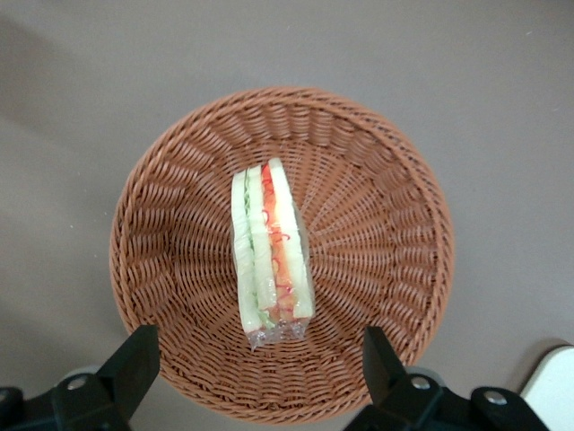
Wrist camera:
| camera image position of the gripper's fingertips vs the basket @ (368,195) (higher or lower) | lower |
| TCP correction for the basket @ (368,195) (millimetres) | 89 to the right, then 47 up |
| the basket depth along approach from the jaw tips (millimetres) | 181 |
